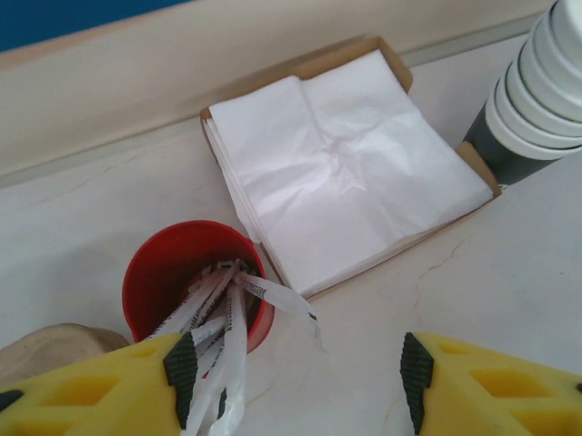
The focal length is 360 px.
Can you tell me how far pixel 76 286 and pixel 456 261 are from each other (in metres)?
0.37

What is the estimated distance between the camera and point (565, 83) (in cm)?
22.0

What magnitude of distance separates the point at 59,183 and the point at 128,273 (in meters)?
0.22

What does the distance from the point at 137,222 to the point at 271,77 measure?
202mm

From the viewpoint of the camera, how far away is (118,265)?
352 mm

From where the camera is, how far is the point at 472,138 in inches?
12.81

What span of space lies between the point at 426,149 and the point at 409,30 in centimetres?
17.5

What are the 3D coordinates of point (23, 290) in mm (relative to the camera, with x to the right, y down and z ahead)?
(-263, 71, 346)

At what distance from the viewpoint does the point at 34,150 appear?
1.276ft

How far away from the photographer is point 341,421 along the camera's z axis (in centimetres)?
30.3

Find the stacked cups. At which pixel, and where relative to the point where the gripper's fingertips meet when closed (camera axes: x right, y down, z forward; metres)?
[536,99], offset (0.166, -0.116, 0.149)

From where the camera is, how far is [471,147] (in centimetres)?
32.8

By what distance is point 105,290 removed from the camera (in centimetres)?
34.5

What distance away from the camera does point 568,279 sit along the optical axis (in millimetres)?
340

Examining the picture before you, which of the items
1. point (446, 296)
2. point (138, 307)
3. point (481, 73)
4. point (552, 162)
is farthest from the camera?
point (481, 73)

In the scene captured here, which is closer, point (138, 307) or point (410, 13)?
point (138, 307)

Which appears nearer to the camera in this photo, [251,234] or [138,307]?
[138,307]

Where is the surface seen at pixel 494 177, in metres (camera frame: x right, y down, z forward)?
(0.188, -0.037, 0.329)
